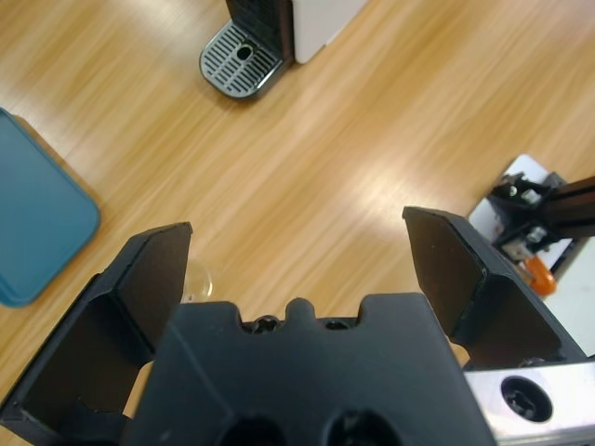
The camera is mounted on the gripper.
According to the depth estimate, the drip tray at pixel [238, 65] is 32.0cm from the camera.
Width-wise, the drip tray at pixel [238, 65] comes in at 8.4cm.
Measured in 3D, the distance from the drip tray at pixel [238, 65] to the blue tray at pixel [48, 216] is 29.7cm.
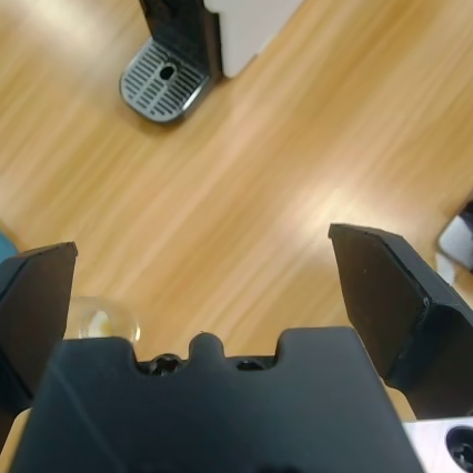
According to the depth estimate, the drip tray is 34.9cm from the camera.
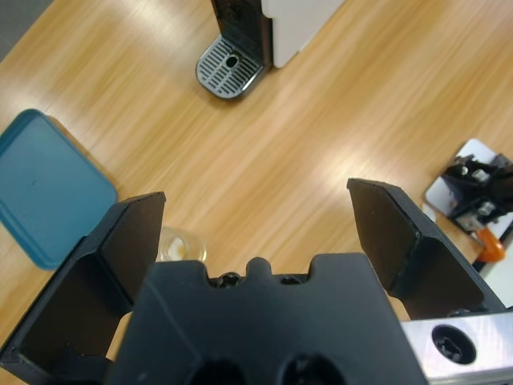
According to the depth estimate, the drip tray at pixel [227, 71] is 33.8cm from the camera.
